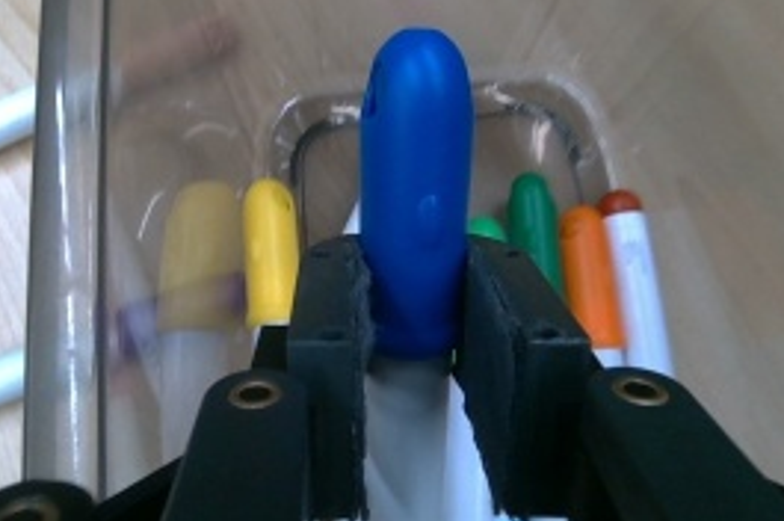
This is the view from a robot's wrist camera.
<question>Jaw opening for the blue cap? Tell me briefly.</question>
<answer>Just about 0.6 inches.</answer>
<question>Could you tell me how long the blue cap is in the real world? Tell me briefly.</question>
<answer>close to 2.0 inches</answer>
